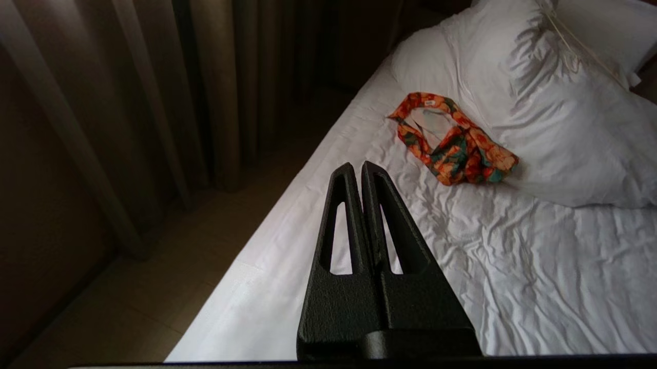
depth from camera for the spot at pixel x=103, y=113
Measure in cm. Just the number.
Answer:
99.6
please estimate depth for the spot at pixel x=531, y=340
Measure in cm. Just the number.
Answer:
77.2
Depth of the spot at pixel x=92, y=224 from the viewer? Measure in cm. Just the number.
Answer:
122.3
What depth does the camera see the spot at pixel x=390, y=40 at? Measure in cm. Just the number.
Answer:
158.5
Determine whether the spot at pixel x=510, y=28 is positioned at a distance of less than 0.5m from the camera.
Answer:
No.
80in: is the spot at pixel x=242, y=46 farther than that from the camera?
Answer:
No.
